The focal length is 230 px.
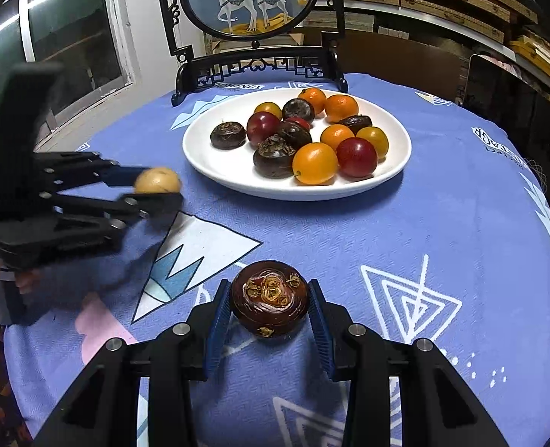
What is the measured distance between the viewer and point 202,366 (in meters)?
0.061

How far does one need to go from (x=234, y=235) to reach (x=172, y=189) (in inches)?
2.41

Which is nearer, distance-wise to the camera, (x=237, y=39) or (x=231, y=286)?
(x=231, y=286)

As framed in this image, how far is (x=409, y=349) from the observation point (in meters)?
0.067

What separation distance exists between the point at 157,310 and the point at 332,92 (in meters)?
0.354

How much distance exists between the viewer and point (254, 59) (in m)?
0.435

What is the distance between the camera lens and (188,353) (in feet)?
0.216

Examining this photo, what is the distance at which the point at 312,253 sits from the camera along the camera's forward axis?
0.539 ft

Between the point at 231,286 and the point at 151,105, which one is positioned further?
the point at 151,105

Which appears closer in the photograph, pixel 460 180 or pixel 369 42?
pixel 460 180

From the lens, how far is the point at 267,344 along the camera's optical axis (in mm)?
123

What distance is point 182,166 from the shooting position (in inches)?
9.92

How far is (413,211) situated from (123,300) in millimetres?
252

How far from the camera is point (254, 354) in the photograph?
119mm

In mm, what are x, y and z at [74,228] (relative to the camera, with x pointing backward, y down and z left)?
(-89, 2, 106)

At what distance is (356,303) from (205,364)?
10.5 centimetres

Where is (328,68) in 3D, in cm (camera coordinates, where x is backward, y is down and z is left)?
(-44.5, -36.0, -12.6)
